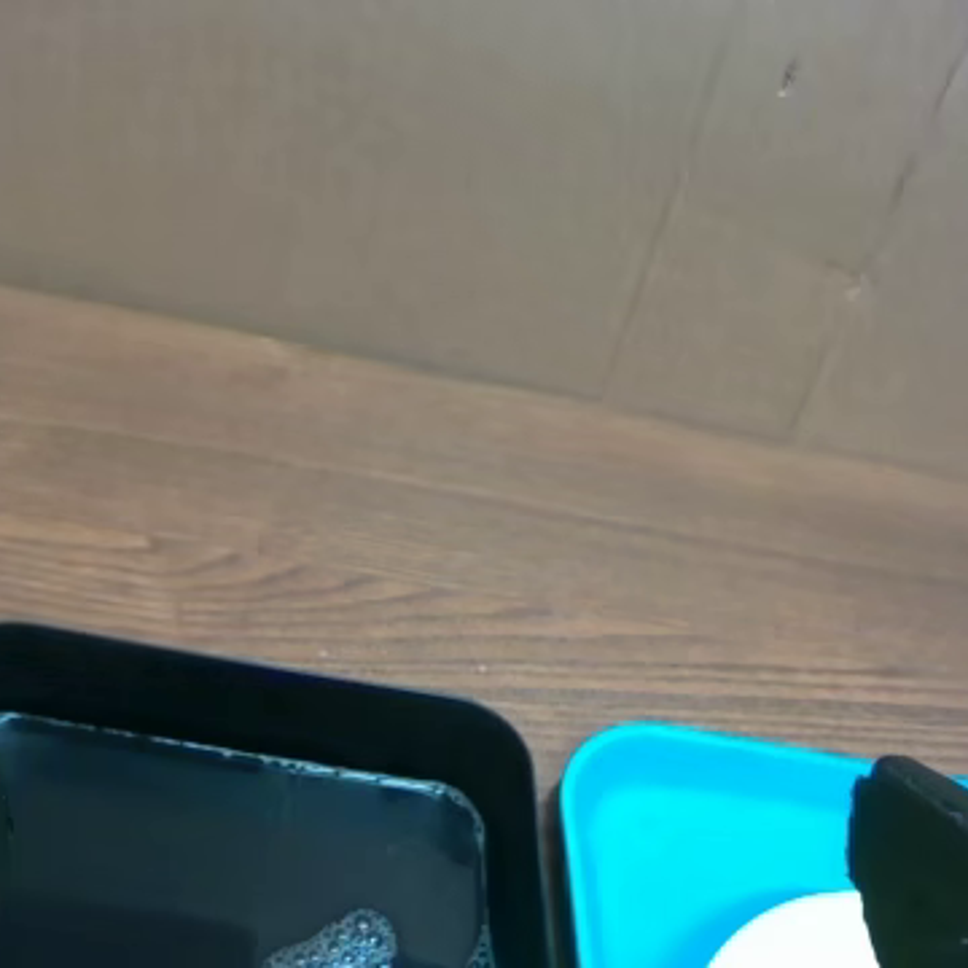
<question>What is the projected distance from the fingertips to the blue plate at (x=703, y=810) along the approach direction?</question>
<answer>Roughly 16.5 cm.</answer>
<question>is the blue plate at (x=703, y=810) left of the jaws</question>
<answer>Nope.</answer>
